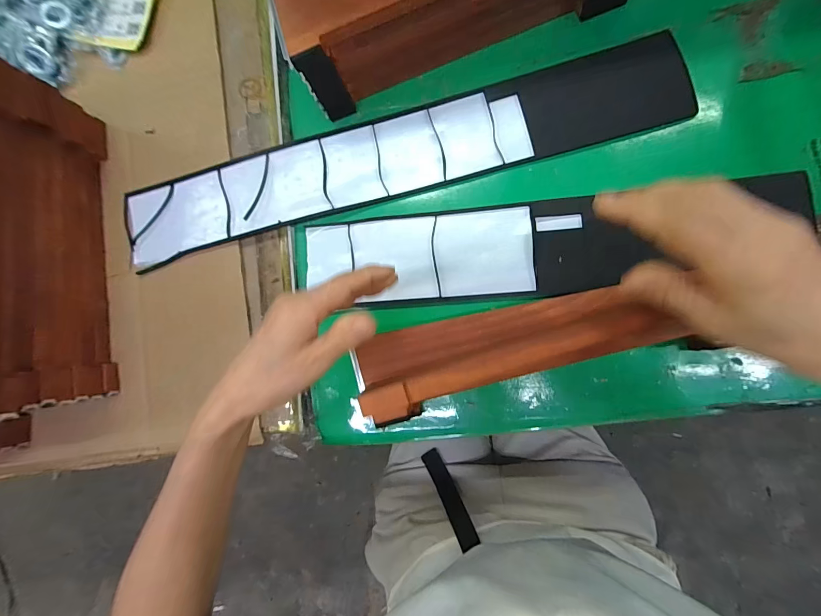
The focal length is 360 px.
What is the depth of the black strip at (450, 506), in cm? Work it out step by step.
Edge pixels: (429, 450), (472, 548)
Real size ≈ 13.3 cm
Size in the image = √((472 - 429)² + (548 - 450)²) = 107 px
Depth = focal length · real size / size in the image = 360 · 13.3 / 107 = 44.7 cm
